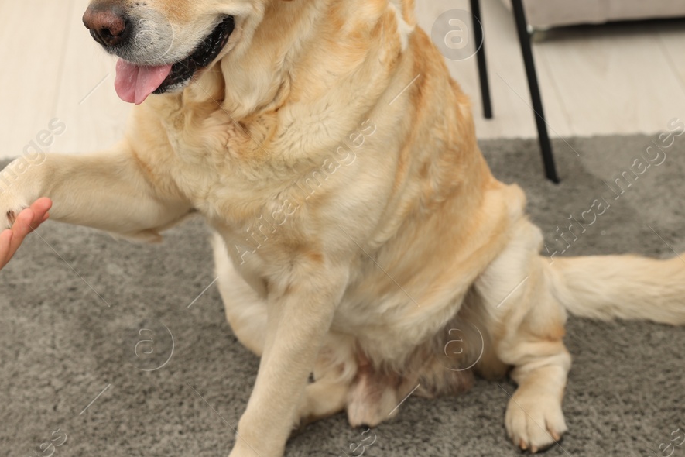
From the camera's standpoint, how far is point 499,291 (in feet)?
6.66

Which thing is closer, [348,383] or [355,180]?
[355,180]

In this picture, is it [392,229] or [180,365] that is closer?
[392,229]

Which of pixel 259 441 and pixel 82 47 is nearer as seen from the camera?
pixel 259 441

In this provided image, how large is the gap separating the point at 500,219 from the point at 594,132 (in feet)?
3.66

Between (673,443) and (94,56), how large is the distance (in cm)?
211

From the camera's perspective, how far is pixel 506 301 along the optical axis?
6.68 ft

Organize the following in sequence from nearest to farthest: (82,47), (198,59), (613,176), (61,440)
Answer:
(198,59) → (61,440) → (613,176) → (82,47)

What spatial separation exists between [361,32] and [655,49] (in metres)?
2.04

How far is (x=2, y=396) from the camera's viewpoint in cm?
209

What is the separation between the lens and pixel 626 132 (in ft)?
9.95

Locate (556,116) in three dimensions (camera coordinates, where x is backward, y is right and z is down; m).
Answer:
(-3.11, 0.62, -0.32)

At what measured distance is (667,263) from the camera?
7.35 feet

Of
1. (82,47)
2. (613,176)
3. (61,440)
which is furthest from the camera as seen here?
(82,47)

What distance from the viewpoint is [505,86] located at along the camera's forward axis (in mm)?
3224

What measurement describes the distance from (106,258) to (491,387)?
3.04ft

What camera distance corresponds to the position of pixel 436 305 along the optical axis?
1.98 m

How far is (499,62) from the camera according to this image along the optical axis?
333cm

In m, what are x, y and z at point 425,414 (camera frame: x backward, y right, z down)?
(-2.12, 0.16, 0.36)

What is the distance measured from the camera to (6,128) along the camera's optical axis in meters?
2.95

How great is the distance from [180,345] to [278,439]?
456 mm

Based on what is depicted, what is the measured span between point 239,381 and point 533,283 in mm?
616

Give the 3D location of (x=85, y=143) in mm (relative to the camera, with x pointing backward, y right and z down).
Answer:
(-2909, -706, -233)
